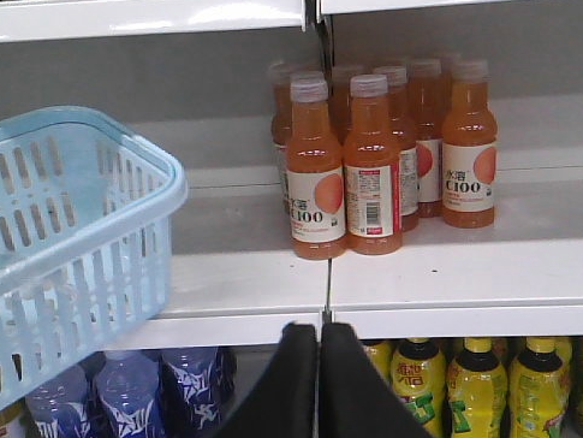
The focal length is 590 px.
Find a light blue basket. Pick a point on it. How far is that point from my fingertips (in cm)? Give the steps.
Where the fingertips would meet: at (316, 368), depth: about 12.0 cm
Light blue basket: at (55, 201), depth: about 62.8 cm
Forward = object depth - fingertip depth = 62.8 - 12.0 = 50.8 cm
Right of the fingertips: about -27.3 cm
Down from the fingertips: about -5.0 cm
Distance = sqrt(forward^2 + right^2 + down^2) = sqrt(50.8^2 + (-27.3)^2 + (-5.0)^2) = 57.9 cm
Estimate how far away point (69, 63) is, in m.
0.838
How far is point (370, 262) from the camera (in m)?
0.658
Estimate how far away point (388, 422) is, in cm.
8.1
